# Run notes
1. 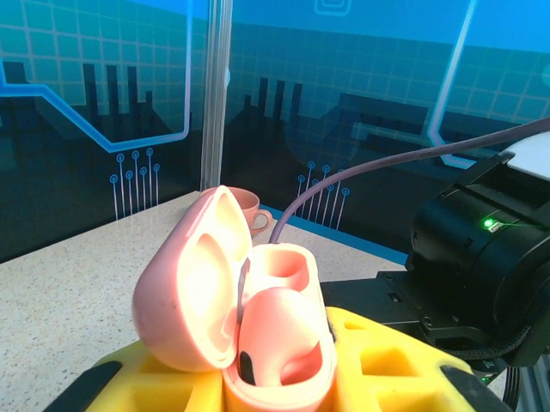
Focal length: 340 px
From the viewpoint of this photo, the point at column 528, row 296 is 5.9 in away.
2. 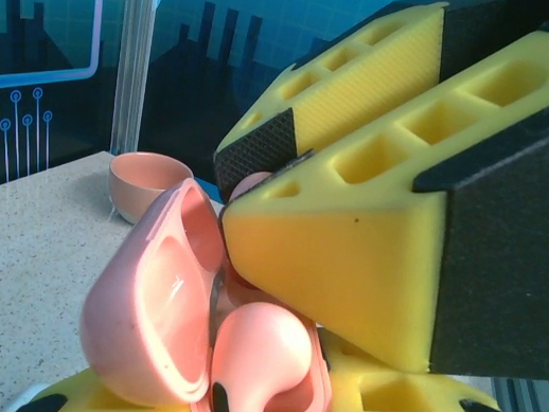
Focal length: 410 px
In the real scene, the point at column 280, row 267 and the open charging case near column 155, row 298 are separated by 0.9 in, point to point.
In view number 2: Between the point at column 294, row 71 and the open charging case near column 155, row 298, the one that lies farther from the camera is the point at column 294, row 71.
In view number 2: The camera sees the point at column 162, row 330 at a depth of 2.2 in.
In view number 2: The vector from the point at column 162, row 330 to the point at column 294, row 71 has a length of 3.1 in.
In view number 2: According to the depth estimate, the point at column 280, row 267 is 2.8 in from the camera.
